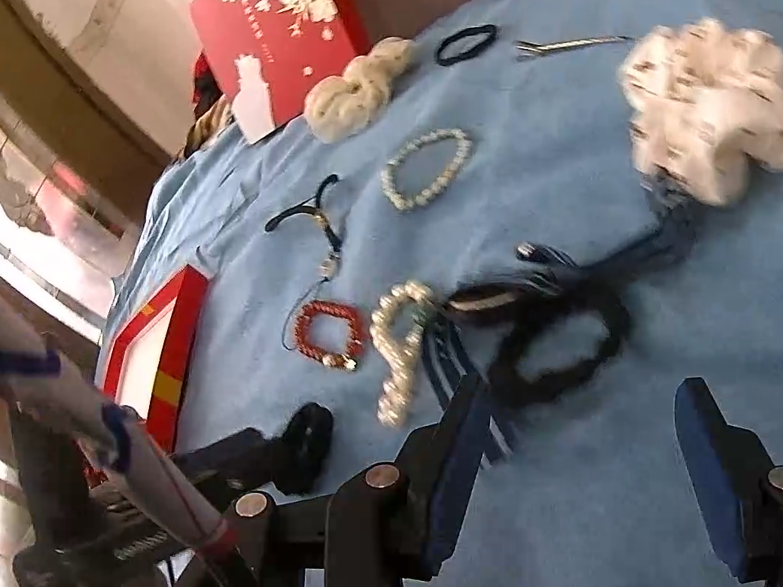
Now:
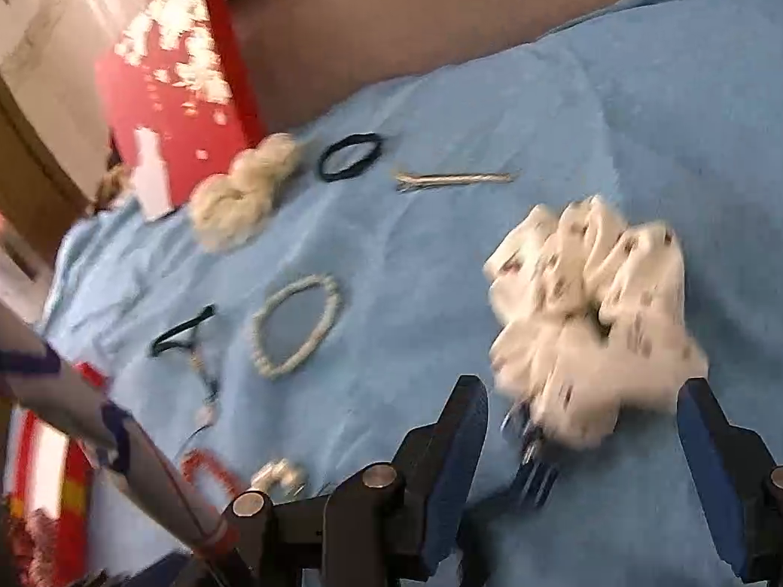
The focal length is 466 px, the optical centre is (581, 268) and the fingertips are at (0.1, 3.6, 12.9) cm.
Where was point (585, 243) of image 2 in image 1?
[704, 43]
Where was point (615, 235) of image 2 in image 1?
[729, 37]
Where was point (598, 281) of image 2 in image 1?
[719, 68]
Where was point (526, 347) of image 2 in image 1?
[662, 119]
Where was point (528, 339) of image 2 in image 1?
[663, 113]
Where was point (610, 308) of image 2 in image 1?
[732, 83]
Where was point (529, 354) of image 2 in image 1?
[665, 125]
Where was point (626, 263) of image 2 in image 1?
[740, 54]
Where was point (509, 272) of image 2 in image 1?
[641, 70]
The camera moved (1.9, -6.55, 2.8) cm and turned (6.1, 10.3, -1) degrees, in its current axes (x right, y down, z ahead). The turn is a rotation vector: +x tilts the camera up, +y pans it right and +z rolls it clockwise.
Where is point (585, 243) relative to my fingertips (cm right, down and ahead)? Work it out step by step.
Same point in image 1: (704, 43)
Lens distortion: too large to triangulate
Estimated depth ≈ 15.9 cm
Right of the camera = (x - centre x) * depth / focal length = (585 - 581) * 15.9 / 466 = 0.1 cm
Down from the camera = (y - centre y) * depth / focal length = (243 - 268) * 15.9 / 466 = -0.9 cm
From the fingertips = (right, down, depth) - fingertips = (0.1, -0.9, 15.9) - (0.1, 3.6, 12.9) = (0.0, -4.5, 3.0) cm
Between the fingers? no
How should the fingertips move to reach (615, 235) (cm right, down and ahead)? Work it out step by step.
Same point in image 1: (729, 37)
Lens distortion: too large to triangulate
Estimated depth ≈ 16.0 cm
Right of the camera = (x - centre x) * depth / focal length = (615 - 581) * 16.0 / 466 = 1.2 cm
Down from the camera = (y - centre y) * depth / focal length = (235 - 268) * 16.0 / 466 = -1.1 cm
From the fingertips = (right, down, depth) - fingertips = (1.2, -1.1, 16.0) - (0.1, 3.6, 12.9) = (1.1, -4.7, 3.1) cm
Between the fingers? no
